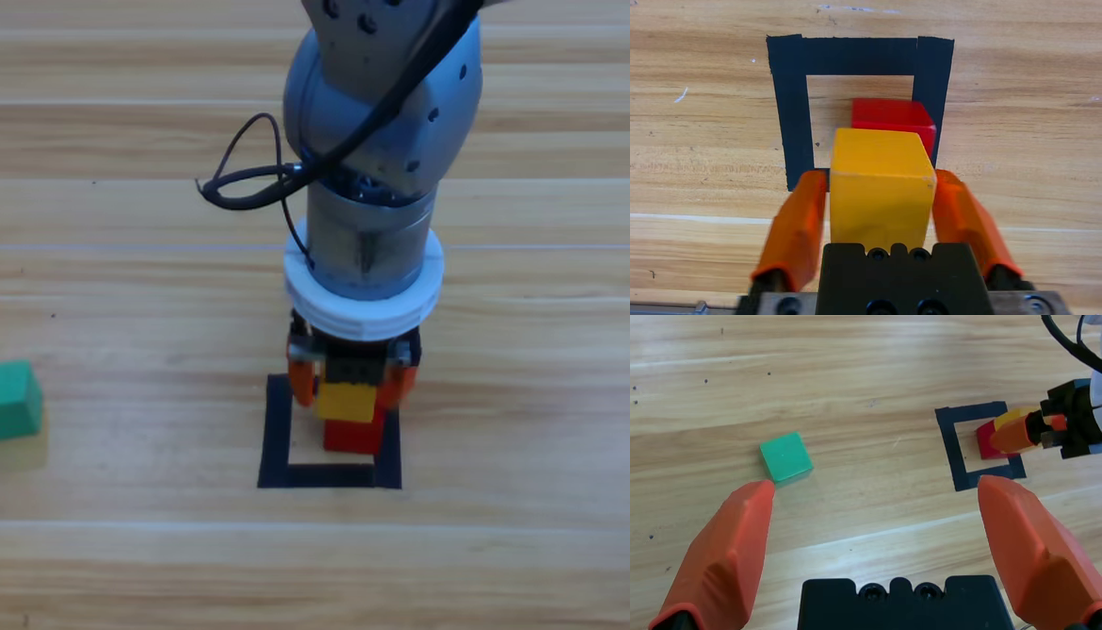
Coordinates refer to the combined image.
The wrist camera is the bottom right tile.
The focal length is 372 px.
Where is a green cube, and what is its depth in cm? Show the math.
Pixel: (784, 457)
Opposite edges: (765, 466), (807, 451)
Size in pixels = sqrt((807 - 765)**2 + (466 - 451)**2) = 45 px
Real size ~ 4.2 cm
Depth = focal length * real size / size in pixels = 372 * 4.2 / 45 = 34.7 cm
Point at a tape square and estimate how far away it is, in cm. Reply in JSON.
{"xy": [958, 454], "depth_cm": 44.5}
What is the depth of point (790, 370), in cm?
41.8
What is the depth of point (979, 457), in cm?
45.1
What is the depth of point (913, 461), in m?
0.429
